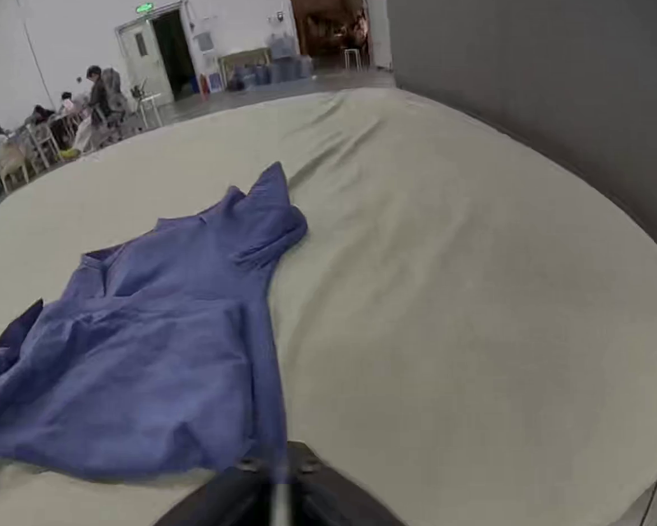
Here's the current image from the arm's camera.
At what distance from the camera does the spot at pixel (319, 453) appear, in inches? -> Close to 7.9 in.
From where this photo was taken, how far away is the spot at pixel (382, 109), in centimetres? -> Close to 91.4 cm.
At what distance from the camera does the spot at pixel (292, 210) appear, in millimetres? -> It's about 391 mm away.
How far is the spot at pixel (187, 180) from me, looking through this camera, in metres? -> It's about 0.612 m away.
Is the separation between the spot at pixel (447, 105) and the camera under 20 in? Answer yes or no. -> No.
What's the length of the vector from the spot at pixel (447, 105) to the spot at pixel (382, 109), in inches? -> They're about 9.4 in apart.
